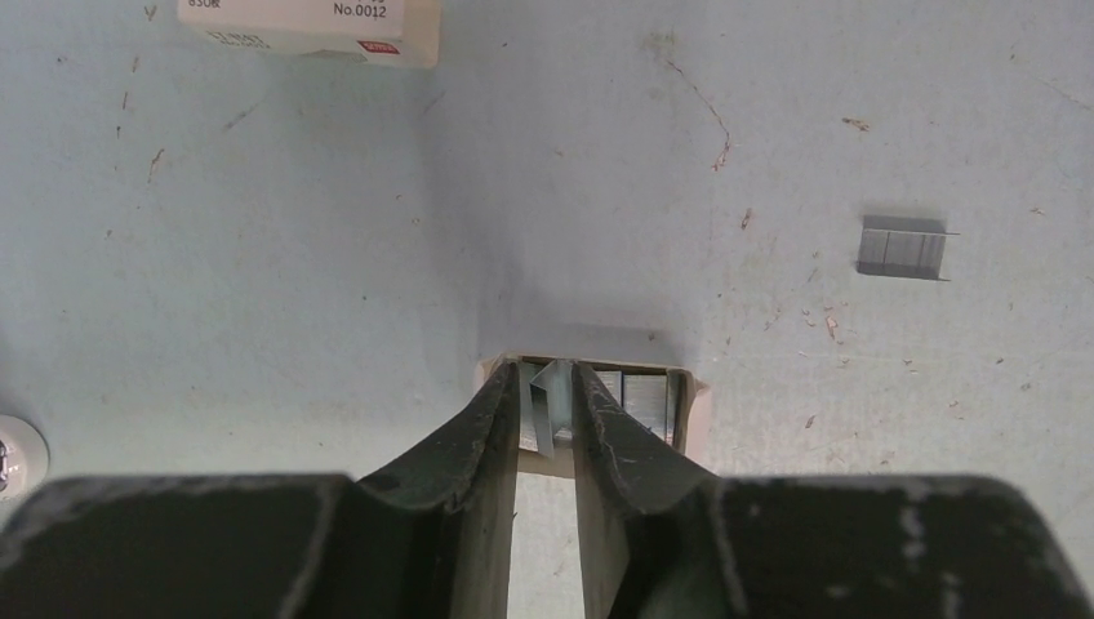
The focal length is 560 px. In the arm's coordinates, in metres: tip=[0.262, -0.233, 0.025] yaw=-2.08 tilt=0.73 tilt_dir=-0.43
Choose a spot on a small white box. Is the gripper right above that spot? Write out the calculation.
Small white box: pixel (370, 31)
Going straight down, the gripper lands at: (547, 367)
Offset right in the image ≈ -0.038 m
Offset up in the image ≈ 0.085 m
Image right, in the arm's axes = (cos(yaw), sin(yaw)) = (cos(-2.08), sin(-2.08)) = (-0.487, -0.873)
Image up, in the arm's axes = (-sin(yaw), cos(yaw)) = (0.873, -0.487)
Move = offset right × image right + offset up × image up = -0.038 × (-0.487, -0.873) + 0.085 × (0.873, -0.487) = (0.093, -0.008) m
Goal = tip + move = (0.262, -0.233) + (0.093, -0.008) = (0.355, -0.241) m
Distance to move = √(0.093² + (-0.008)²) = 0.093 m
Lined up (within 0.02 m)? 0.093 ≥ 0.02, so no
